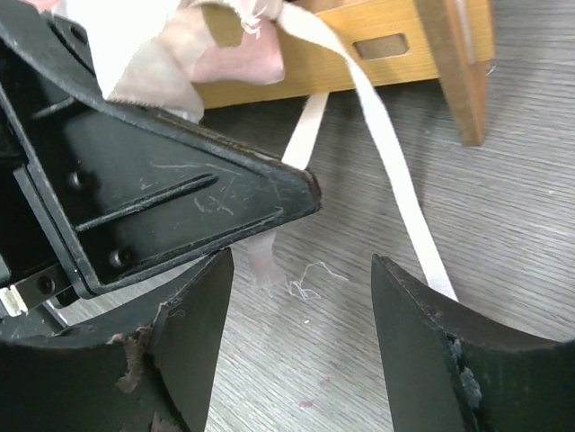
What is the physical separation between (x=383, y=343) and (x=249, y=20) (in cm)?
12.2

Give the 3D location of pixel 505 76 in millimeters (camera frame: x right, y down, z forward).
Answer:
(115, -73, 198)

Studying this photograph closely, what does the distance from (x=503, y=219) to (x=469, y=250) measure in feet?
0.072

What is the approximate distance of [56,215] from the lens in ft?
0.422

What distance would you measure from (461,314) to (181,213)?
0.095 m

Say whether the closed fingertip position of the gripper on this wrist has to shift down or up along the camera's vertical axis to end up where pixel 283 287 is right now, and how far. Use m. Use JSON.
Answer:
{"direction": "down", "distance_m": 0.026}

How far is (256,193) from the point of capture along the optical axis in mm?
134

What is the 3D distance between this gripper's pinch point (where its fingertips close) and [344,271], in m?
0.074

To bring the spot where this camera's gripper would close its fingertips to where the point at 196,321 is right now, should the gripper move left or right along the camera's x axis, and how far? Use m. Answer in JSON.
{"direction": "left", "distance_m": 0.028}

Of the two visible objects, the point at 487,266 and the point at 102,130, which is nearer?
the point at 102,130

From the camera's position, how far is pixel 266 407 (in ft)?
0.718

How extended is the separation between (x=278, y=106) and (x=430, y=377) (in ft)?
0.760

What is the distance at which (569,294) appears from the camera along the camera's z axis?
160 mm

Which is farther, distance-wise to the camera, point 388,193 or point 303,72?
point 388,193

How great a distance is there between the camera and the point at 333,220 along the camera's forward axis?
229 mm

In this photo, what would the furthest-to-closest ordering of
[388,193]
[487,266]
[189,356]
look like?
[388,193] → [487,266] → [189,356]

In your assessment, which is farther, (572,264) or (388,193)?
(388,193)

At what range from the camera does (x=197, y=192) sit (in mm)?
135

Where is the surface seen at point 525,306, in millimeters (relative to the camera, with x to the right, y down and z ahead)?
(106, 40, 167)

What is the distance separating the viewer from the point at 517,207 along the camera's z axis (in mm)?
180

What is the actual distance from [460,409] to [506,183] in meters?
0.154

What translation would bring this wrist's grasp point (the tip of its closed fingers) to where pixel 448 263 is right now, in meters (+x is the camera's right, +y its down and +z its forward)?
(0.075, 0.006, 0.039)

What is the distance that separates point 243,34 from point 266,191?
0.063 m

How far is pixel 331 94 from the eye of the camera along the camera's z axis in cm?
25.5

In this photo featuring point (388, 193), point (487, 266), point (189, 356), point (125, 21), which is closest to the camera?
point (189, 356)

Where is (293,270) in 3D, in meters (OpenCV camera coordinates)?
(0.004, 0.033, 0.234)

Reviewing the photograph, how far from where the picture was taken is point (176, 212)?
0.138 metres
